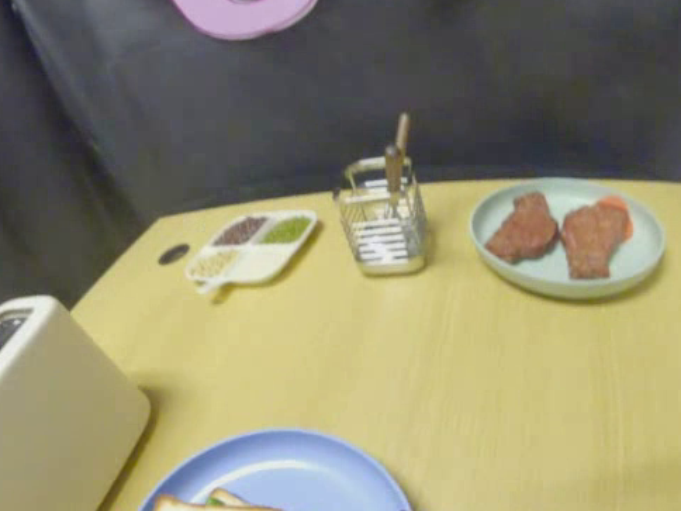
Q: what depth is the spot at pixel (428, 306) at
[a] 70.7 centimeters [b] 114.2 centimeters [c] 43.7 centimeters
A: c
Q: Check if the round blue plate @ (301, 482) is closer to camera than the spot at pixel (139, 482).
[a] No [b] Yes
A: b
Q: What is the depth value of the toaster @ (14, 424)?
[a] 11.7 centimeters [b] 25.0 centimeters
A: b
